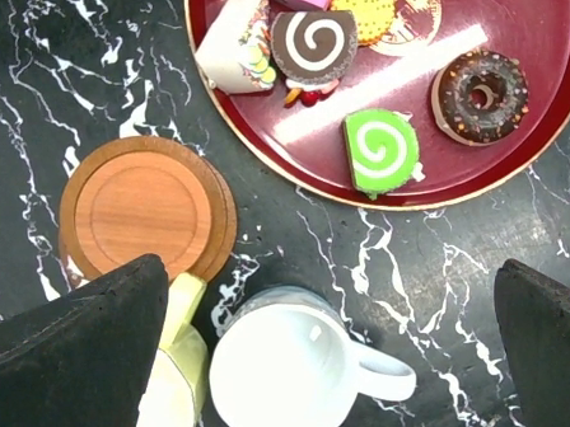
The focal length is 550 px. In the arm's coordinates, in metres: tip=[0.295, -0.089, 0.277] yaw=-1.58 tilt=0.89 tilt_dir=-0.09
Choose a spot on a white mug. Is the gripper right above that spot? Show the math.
White mug: pixel (293, 372)
Spot straight below the gripper: (296, 226)
Gap right in the picture ≈ -0.004 m
Gap up in the picture ≈ -0.086 m
Picture right, in the arm's axes = (cos(yaw), sin(yaw)) = (cos(-1.58), sin(-1.58)) = (-0.009, -1.000)
Picture up, in the arm's axes = (-sin(yaw), cos(yaw)) = (1.000, -0.009)
Move = gap right × picture right + gap up × picture up = -0.004 × (-0.009, -1.000) + (-0.086) × (1.000, -0.009) = (-0.086, 0.005) m
Target = tip + move = (0.295, -0.089) + (-0.086, 0.005) = (0.209, -0.084) m
Length of the move = √((-0.086)² + 0.005²) = 0.086 m
Lined up (within 0.02 m)? 0.086 ≥ 0.02, so no
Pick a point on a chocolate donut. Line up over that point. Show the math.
Chocolate donut: pixel (484, 71)
Spot straight below the gripper: (296, 226)
Gap right in the picture ≈ 0.130 m
Gap up in the picture ≈ 0.110 m
Picture right, in the arm's axes = (cos(yaw), sin(yaw)) = (cos(-1.58), sin(-1.58)) = (-0.009, -1.000)
Picture up, in the arm's axes = (-sin(yaw), cos(yaw)) = (1.000, -0.009)
Move = gap right × picture right + gap up × picture up = 0.130 × (-0.009, -1.000) + 0.110 × (1.000, -0.009) = (0.109, -0.131) m
Target = tip + move = (0.295, -0.089) + (0.109, -0.131) = (0.404, -0.220) m
Length of the move = √(0.109² + (-0.131)²) = 0.170 m
Lined up to begin with (within 0.02 m)? 0.170 ≥ 0.02, so no
